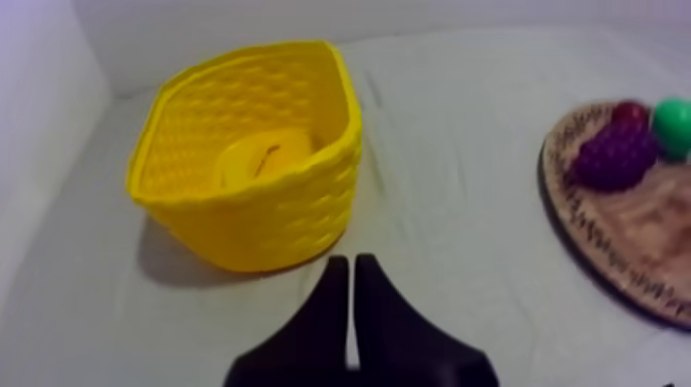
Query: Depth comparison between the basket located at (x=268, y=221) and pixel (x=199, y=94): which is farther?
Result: pixel (x=199, y=94)
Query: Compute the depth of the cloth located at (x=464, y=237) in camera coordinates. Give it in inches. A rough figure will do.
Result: 14 in
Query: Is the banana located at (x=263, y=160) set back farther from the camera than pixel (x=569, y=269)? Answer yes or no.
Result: yes
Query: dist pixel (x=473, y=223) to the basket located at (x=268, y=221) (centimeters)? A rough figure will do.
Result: 19 cm
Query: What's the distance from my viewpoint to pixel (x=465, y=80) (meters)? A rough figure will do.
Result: 0.55 m
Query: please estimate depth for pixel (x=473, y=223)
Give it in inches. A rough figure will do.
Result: 14 in
